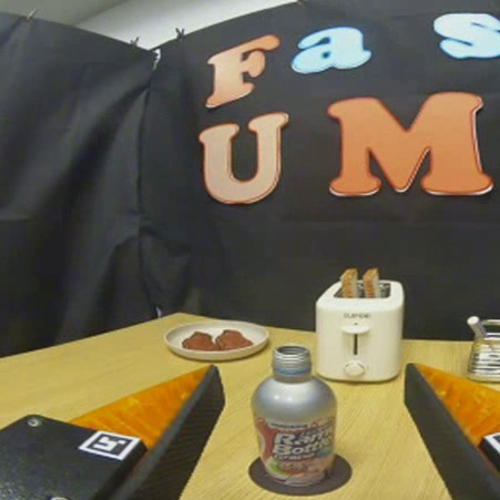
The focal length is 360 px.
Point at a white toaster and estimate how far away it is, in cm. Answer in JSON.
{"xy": [359, 320], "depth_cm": 50.0}
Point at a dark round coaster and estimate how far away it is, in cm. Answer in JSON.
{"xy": [339, 476], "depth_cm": 27.8}
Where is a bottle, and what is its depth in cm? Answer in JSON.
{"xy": [295, 400], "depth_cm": 24.1}
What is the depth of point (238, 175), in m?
0.913
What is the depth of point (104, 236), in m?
0.871
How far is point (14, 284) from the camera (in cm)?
64.6
